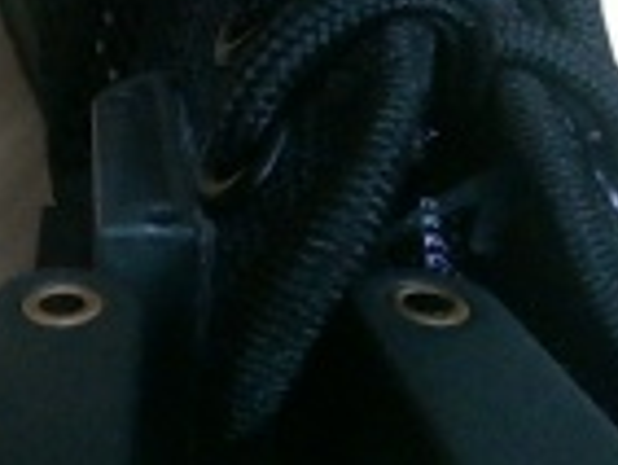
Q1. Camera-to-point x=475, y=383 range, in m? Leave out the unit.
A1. 0.070

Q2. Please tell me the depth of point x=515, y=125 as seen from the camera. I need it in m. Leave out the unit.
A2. 0.092

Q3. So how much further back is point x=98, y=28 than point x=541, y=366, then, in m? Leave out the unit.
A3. 0.044

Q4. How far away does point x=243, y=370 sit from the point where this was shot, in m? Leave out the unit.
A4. 0.083

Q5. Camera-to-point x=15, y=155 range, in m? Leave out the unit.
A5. 0.167

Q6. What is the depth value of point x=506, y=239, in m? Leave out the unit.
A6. 0.093

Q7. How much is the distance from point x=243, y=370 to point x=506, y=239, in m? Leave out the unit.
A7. 0.027

